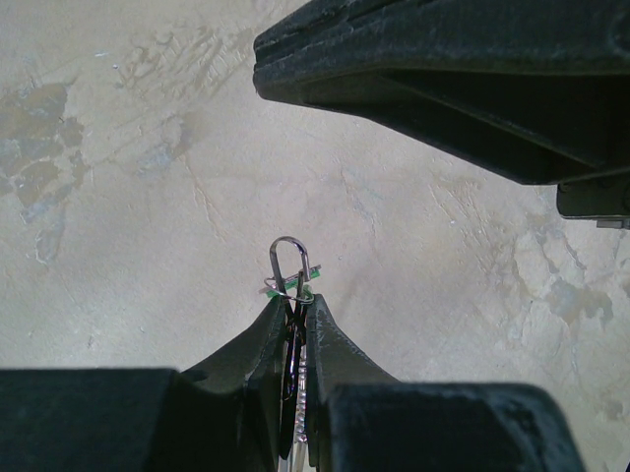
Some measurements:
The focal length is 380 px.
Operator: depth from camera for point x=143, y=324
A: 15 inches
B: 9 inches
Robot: B
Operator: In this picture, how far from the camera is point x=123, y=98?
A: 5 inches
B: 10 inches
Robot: B
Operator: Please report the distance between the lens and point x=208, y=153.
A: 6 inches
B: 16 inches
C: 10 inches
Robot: C
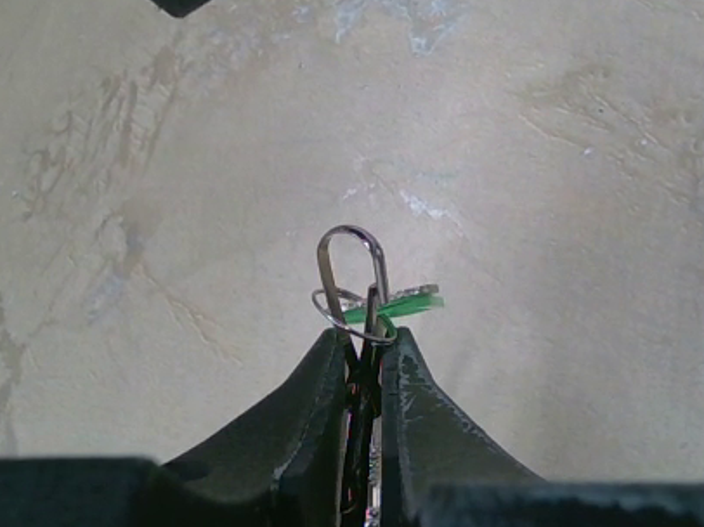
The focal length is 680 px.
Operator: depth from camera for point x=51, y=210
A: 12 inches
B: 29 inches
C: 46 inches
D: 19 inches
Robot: A
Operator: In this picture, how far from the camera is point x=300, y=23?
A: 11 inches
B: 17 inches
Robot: A
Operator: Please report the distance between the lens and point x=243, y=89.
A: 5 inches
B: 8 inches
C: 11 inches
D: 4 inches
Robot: C
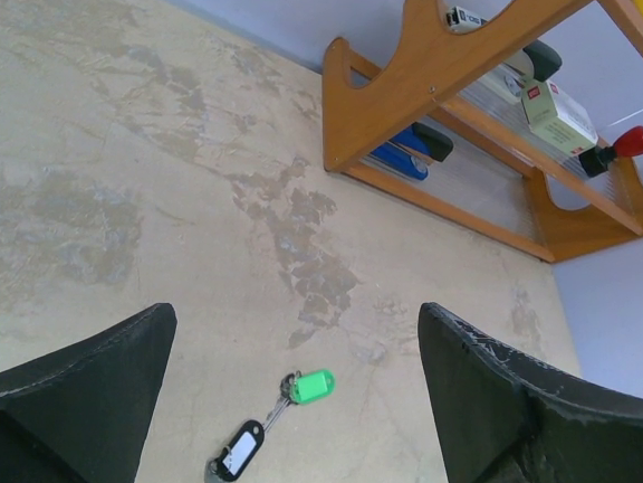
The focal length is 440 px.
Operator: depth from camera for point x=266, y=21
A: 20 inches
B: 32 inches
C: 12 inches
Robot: A
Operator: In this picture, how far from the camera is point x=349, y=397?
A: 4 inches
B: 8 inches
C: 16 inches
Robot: C
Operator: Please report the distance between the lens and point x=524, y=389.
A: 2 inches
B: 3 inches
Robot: B
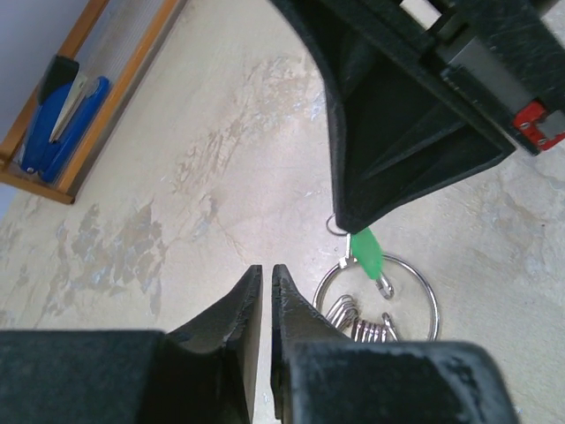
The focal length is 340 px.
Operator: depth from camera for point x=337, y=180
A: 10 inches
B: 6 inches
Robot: B
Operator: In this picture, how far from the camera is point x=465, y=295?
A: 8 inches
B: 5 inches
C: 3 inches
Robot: A
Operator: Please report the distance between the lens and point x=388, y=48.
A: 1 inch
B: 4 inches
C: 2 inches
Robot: B
